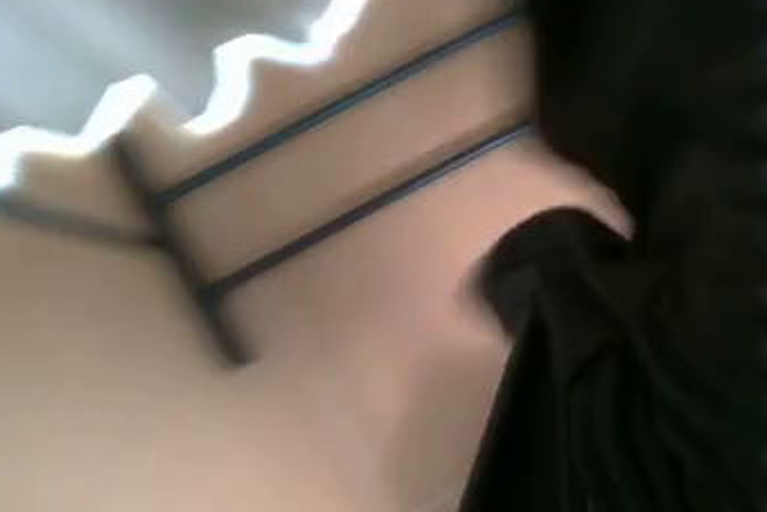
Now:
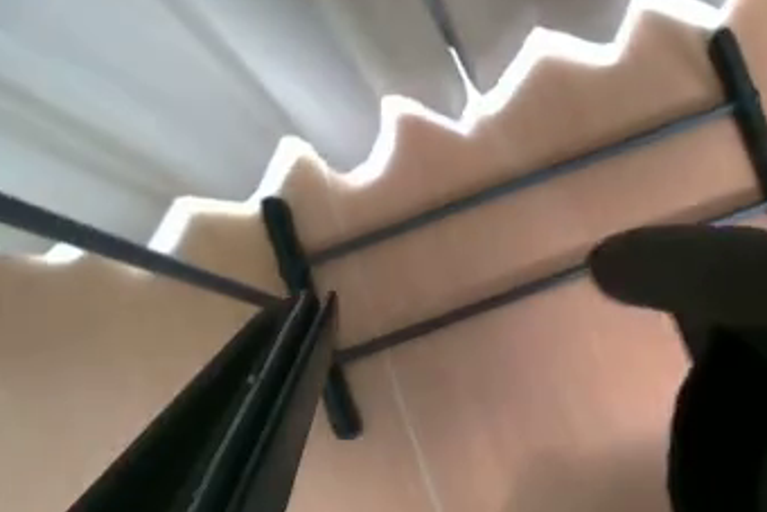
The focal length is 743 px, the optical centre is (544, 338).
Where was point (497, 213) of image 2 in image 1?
[348, 124]
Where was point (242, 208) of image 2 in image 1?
[79, 147]
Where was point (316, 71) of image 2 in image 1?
out of view
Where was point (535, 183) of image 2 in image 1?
[382, 89]
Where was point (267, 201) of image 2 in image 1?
[114, 147]
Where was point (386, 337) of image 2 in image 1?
[257, 263]
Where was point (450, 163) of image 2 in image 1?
[291, 79]
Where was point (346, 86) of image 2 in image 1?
[163, 7]
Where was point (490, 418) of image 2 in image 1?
[374, 326]
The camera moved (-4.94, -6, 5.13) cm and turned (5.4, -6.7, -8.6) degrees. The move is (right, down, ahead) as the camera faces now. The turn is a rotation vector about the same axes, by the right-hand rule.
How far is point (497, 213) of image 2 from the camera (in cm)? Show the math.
In image 1: (348, 124)
Lens distortion: small
Corrected for the turn = (348, 124) rotated by (-5.4, 6.7, 8.6) degrees = (469, 182)
Disparity in y = 182 - 213 = -31 px
Pixels from centre = 182 - 338 = -156 px
Depth = (focal length * move down - pixels from centre * move ahead) / disparity = (743 * (-6) - (-156) * 5.13) / (-31) = (-4458 - (-800.28)) / (-31) = -3657.72 / (-31) = 118.0 cm
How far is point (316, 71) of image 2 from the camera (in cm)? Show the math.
In image 1: out of view, so can't triangulate
Depth by eye ~ 94.8 cm
